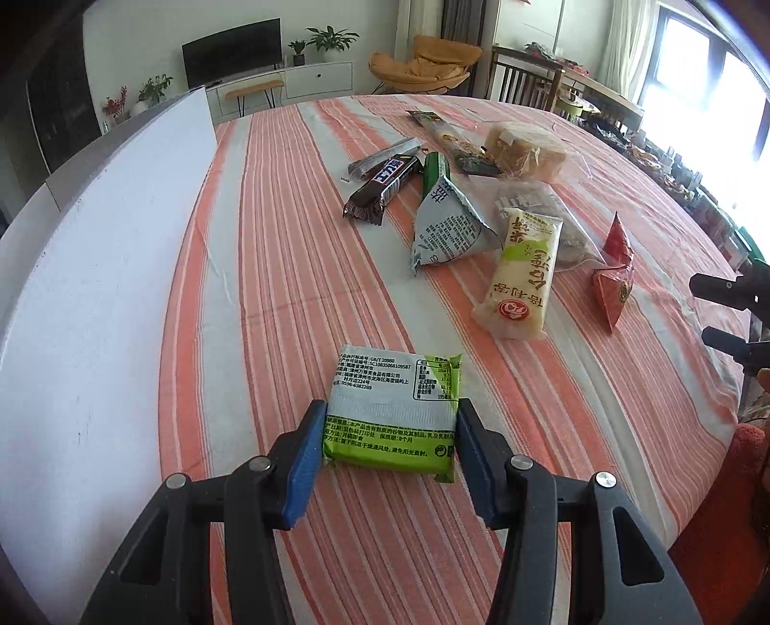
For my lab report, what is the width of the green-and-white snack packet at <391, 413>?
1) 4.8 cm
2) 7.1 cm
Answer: 1)
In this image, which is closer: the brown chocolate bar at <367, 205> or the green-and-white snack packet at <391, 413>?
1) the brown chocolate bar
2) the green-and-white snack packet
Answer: 2)
